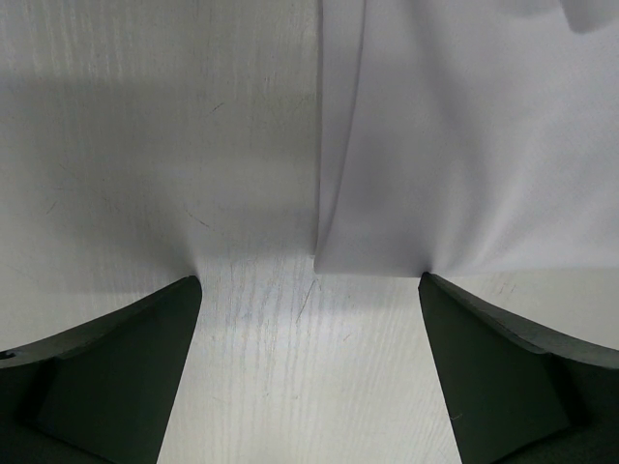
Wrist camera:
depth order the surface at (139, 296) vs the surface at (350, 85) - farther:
the surface at (139, 296)
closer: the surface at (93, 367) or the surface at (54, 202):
the surface at (93, 367)
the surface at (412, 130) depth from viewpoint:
119 millimetres
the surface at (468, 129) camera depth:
119 millimetres
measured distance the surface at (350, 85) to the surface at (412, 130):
24 millimetres
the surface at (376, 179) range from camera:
127 millimetres
